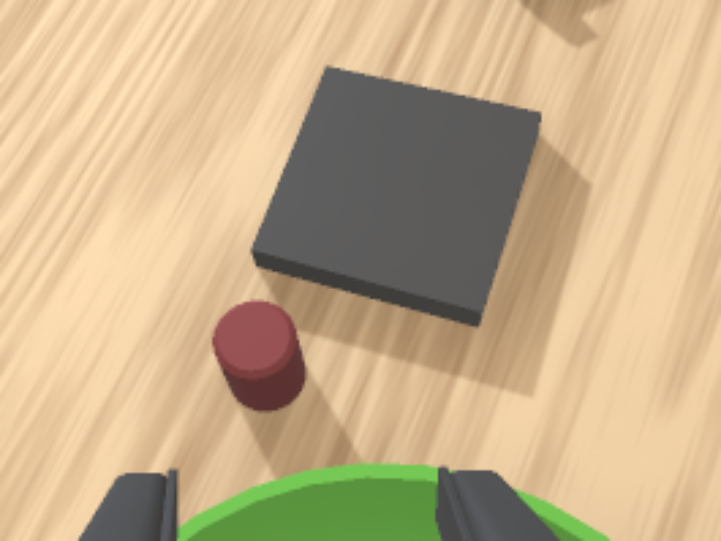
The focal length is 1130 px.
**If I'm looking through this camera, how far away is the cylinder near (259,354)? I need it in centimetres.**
About 25.2 centimetres from the camera.

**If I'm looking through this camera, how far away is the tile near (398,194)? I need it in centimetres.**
About 28.6 centimetres from the camera.

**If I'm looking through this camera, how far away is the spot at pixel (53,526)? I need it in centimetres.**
About 26.3 centimetres from the camera.

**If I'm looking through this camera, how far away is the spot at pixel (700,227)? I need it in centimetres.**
About 28.9 centimetres from the camera.

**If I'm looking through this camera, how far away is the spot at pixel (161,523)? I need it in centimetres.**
About 14.5 centimetres from the camera.

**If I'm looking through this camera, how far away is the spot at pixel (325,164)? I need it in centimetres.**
About 29.1 centimetres from the camera.

